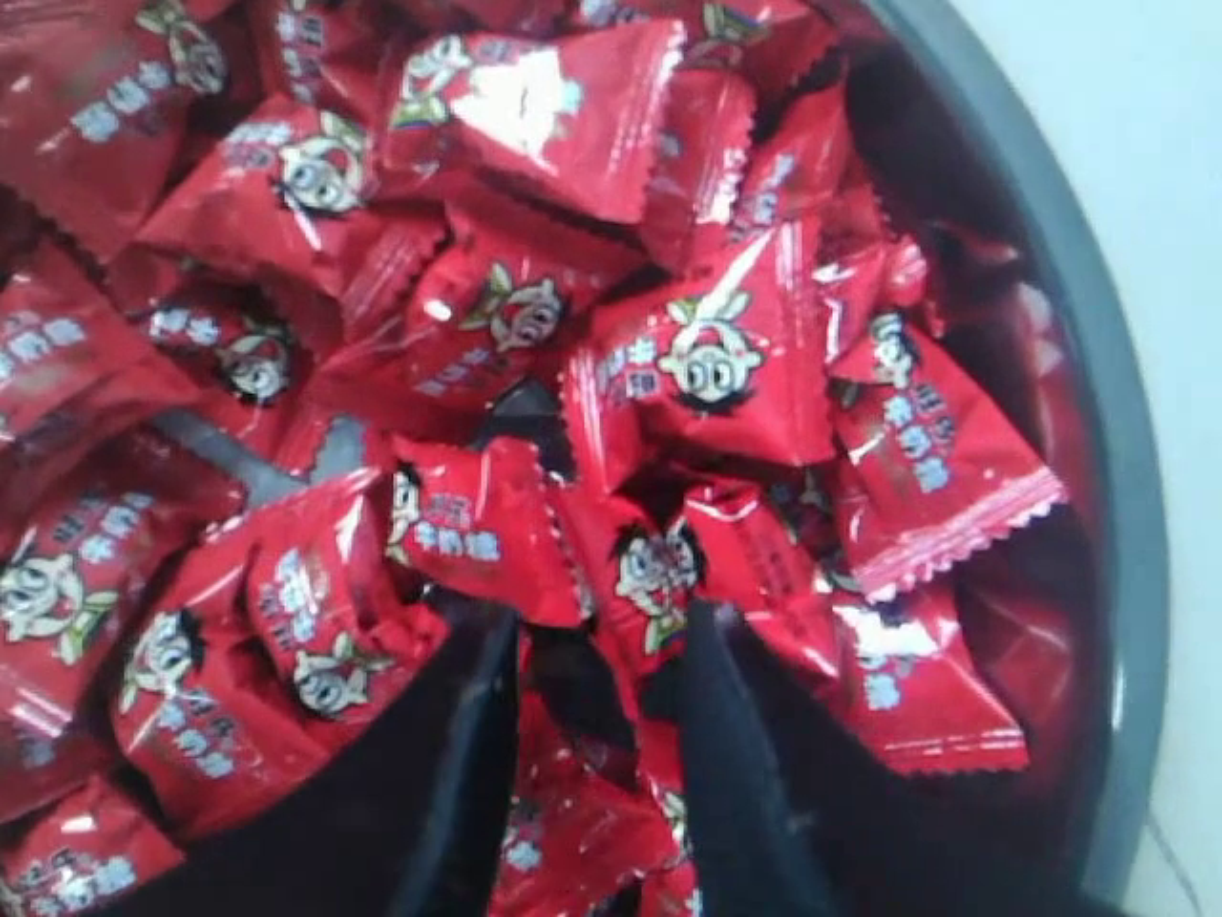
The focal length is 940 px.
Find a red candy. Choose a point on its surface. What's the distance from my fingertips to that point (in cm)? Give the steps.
Where the fingertips would meet: pixel (603, 668), depth ≈ 12.0 cm
Red candy: pixel (940, 478), depth ≈ 13.0 cm
Ahead = object depth − fingertip depth = 13.0 − 12.0 = 1.0 cm
Right of the fingertips ≈ 4.6 cm
Down from the fingertips ≈ -2.4 cm
Straight-line distance = √(ahead² + right² + down²) = √(1.0² + 4.6² + (-2.4)²) = 5.3 cm
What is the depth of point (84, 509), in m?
0.14
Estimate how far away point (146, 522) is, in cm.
14.0
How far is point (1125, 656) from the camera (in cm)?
12.1
